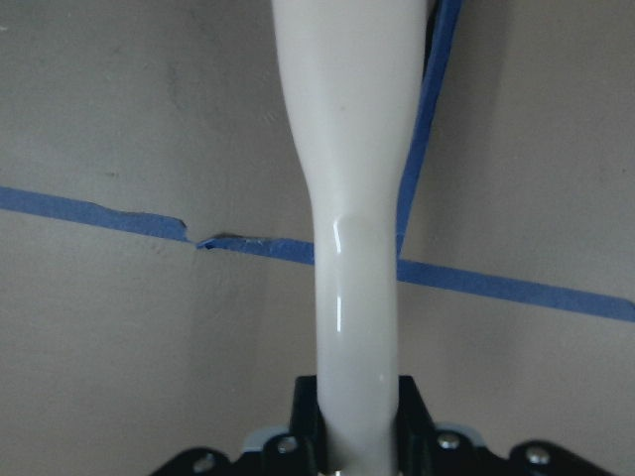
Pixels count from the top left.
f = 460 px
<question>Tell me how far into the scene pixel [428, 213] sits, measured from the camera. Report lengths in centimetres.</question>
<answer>18.2 centimetres</answer>
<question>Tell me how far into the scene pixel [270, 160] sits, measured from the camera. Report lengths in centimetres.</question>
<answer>17.9 centimetres</answer>
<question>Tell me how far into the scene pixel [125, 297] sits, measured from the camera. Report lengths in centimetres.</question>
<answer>20.5 centimetres</answer>
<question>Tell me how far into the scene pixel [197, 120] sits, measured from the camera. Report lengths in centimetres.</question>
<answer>17.5 centimetres</answer>
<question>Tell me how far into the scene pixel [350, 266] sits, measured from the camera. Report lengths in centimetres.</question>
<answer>12.7 centimetres</answer>
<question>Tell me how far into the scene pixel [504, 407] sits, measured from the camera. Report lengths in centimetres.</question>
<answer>21.3 centimetres</answer>
